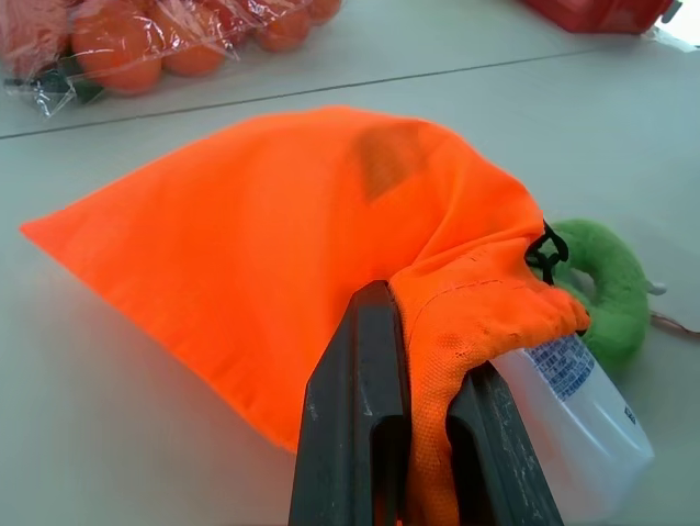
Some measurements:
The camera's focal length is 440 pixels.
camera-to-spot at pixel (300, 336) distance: 10.4 cm
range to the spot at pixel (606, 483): 10.2 cm
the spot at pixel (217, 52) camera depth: 24.2 cm
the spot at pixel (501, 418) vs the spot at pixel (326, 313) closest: the spot at pixel (501, 418)
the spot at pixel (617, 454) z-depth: 10.5 cm
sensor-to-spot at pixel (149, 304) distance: 11.8 cm
